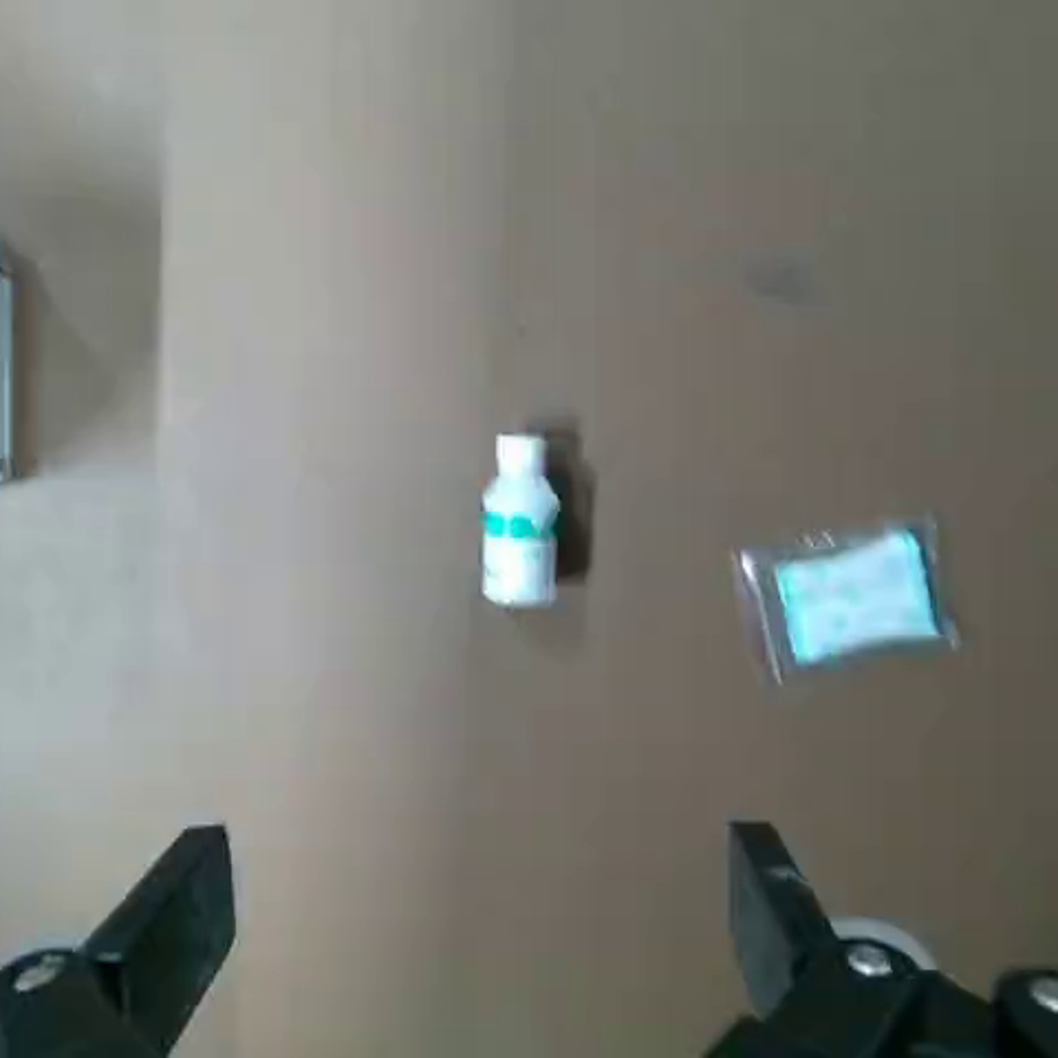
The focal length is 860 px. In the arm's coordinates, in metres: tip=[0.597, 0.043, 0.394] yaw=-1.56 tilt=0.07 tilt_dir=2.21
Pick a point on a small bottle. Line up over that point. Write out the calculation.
Small bottle: pixel (519, 501)
Going straight down, the gripper lands at: (555, 530)
Offset right in the picture: about -0.021 m
Offset up in the picture: about 0.018 m
Picture right, in the arm's axes = (cos(yaw), sin(yaw)) = (cos(-1.56), sin(-1.56)) = (0.011, -1.000)
Picture up, in the arm's axes = (-sin(yaw), cos(yaw)) = (1.000, 0.011)
Move = offset right * picture right + offset up * picture up = -0.021 * (0.011, -1.000) + 0.018 * (1.000, 0.011) = (0.018, 0.021) m
Target = tip + move = (0.597, 0.043) + (0.018, 0.021) = (0.615, 0.064) m
Length of the move = sqrt(0.018^2 + 0.021^2) = 0.028 m
Lined up before the move (within 0.02 m)? 0.028 >= 0.02, so no
